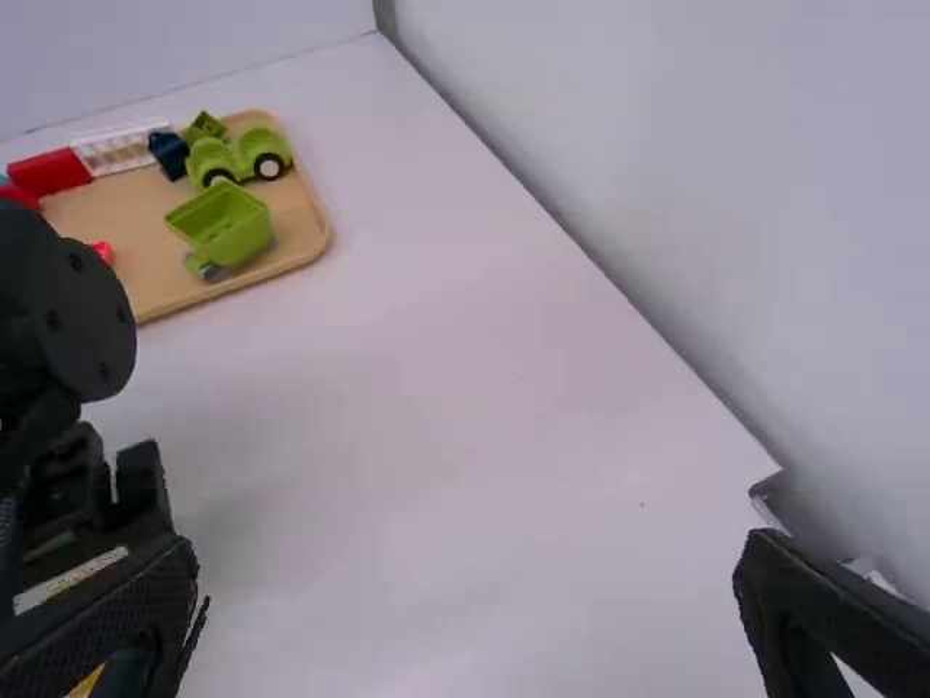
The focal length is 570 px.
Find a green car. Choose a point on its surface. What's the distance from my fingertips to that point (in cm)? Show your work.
Where the fingertips would meet: pixel (471, 565), depth ~ 9.5 cm
Green car: pixel (259, 156), depth ~ 53.5 cm
Ahead = object depth - fingertip depth = 53.5 - 9.5 = 44.0 cm
Right of the fingertips ~ -19.7 cm
Down from the fingertips ~ -22.3 cm
Total distance = sqrt(ahead**2 + right**2 + down**2) = sqrt(44.0**2 + (-19.7)**2 + (-22.3)**2) = 53.1 cm
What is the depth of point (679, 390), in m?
0.382
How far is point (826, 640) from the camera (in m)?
0.072
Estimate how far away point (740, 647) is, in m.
0.285
